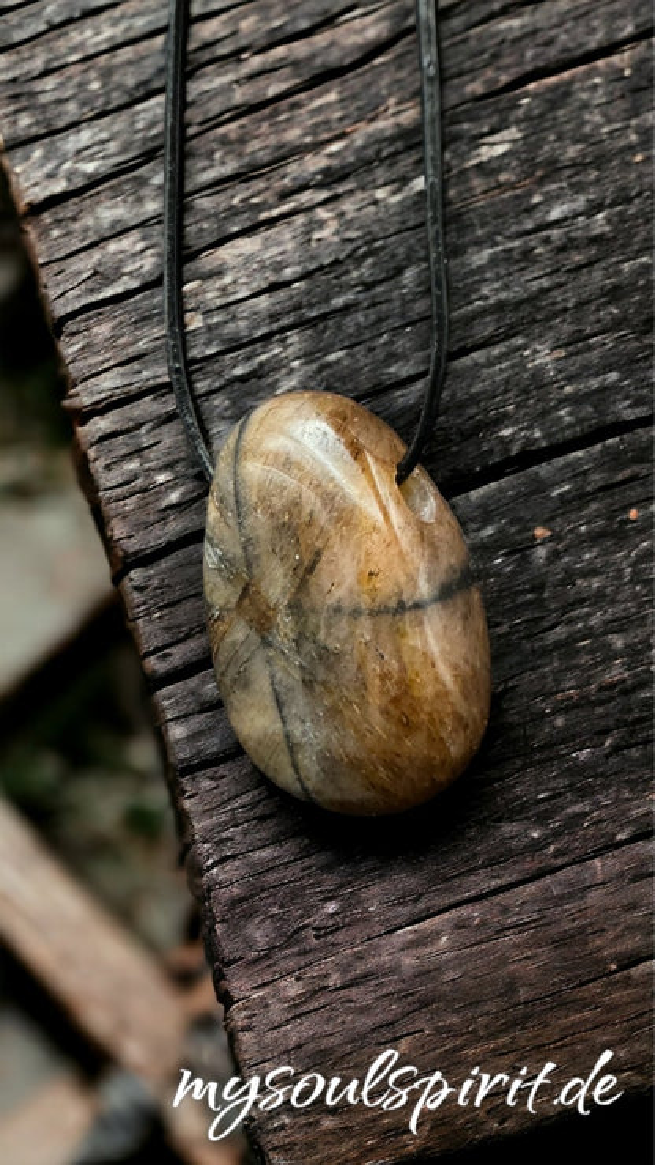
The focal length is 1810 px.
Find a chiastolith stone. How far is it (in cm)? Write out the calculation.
Location: (340, 610)
Edges: (287, 395), (394, 811)
Size in the image = √((394 − 287)² + (811 − 395)²) = 430 px
Physical size ≈ 3.5 cm
Distance = focal length × physical size / size in the image = 1810 × 3.5 / 430 = 14.7 cm
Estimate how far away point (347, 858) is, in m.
0.15
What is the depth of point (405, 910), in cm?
15.0
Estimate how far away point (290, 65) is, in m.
0.17
